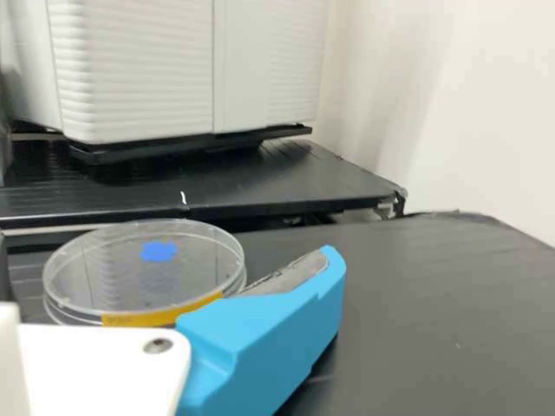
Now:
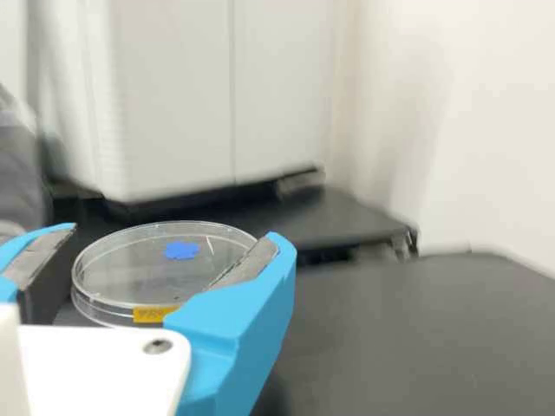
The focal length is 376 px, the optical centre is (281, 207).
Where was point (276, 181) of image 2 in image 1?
[258, 132]
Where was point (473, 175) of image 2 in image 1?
[466, 134]
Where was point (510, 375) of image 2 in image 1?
[498, 339]
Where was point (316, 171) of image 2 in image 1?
[303, 127]
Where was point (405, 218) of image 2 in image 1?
[392, 180]
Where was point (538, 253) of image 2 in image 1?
[527, 217]
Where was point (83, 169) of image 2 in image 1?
[45, 110]
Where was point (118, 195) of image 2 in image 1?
[82, 139]
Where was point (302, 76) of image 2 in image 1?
[291, 19]
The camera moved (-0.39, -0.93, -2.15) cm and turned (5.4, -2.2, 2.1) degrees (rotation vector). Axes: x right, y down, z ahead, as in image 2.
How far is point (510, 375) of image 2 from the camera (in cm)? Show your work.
Same point in image 1: (498, 339)
Lens distortion: small
With the camera's turn undone = (498, 339) rotated by (-5.4, 2.2, -2.1) degrees = (532, 375)
Disparity in x = 532 - 510 = 22 px
Pixels from centre = 532 - 281 = 251 px
Depth = (focal length * move right - pixels from centre * move ahead) / disparity = (376 * (-0.39) - 251 * (-2.15)) / 22 = (-146.64 - (-539.65)) / 22 = 393.01 / 22 = 17.9 cm
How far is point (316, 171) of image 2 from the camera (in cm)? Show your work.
Same point in image 1: (303, 127)
Lens distortion: small
With the camera's turn undone = (303, 127) rotated by (-5.4, 2.2, -2.1) degrees = (315, 162)
Disparity in y = 162 - 171 = -9 px, too small to triangulate
Depth by eye: about 54.7 cm
